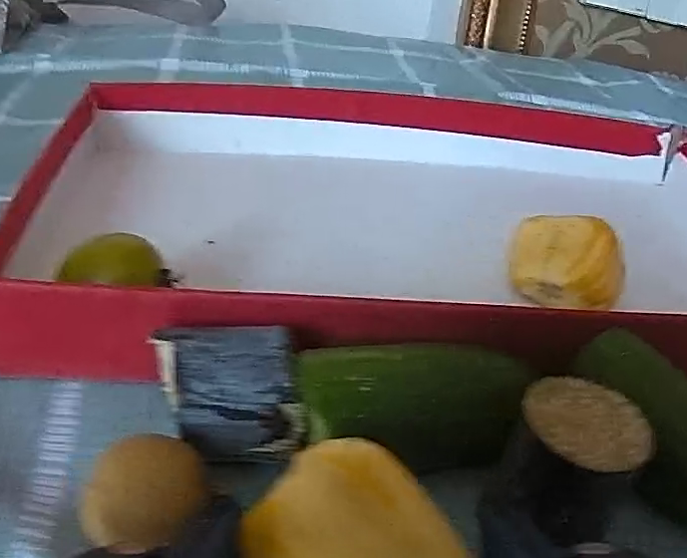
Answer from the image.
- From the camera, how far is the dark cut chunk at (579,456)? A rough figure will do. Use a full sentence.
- The z-distance from the camera to the dark cut chunk at (579,456) is 157 mm.
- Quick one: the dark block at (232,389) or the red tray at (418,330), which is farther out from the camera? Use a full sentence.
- Comparing the dark block at (232,389) and the red tray at (418,330), the more distant object is the red tray.
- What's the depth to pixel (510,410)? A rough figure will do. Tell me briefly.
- The range from the camera to pixel (510,410) is 185 mm.
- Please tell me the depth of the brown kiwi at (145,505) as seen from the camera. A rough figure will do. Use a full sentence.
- The distance between the lens and the brown kiwi at (145,505) is 143 mm.
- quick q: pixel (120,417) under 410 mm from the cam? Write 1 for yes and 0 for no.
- 1
